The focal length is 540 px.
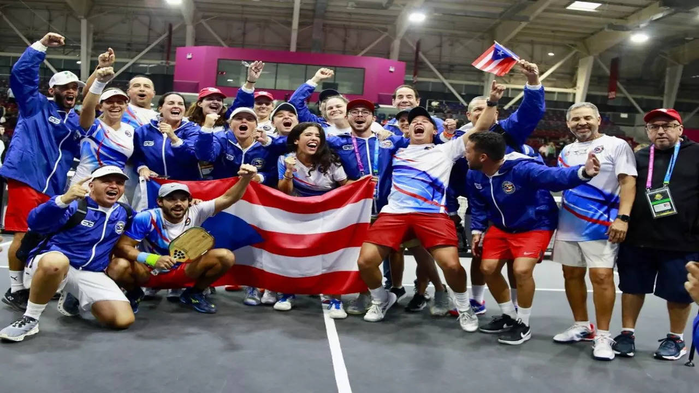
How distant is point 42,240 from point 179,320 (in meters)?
1.14

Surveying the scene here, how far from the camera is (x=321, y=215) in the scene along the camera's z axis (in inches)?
190

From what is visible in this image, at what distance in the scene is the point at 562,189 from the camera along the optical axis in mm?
3869

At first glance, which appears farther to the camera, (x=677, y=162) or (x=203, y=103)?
(x=203, y=103)

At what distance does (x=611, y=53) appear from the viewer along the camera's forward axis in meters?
22.9

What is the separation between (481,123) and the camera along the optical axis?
435cm

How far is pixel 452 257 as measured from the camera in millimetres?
4246

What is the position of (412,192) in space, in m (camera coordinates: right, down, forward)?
(0.52, -0.03, 4.45)

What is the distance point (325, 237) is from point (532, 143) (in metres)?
19.1

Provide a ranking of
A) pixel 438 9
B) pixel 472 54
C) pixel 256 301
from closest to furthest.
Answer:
1. pixel 256 301
2. pixel 438 9
3. pixel 472 54

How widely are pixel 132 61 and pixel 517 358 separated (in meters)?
22.2

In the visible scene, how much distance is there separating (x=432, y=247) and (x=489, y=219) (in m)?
0.57

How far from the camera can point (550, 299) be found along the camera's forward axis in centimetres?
557

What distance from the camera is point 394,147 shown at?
4.70 meters

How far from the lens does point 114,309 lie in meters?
3.87

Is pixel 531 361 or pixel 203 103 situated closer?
pixel 531 361

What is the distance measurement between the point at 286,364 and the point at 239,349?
421 mm

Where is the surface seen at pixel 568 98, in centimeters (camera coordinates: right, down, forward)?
(961, -430, 2370)

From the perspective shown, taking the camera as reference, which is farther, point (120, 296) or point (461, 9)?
point (461, 9)

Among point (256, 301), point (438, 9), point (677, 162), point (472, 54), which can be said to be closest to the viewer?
point (677, 162)

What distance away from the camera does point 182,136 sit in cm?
493

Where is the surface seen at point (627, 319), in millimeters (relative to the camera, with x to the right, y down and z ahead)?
(2076, 915, 4035)

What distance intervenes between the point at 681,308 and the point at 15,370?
4.39 m
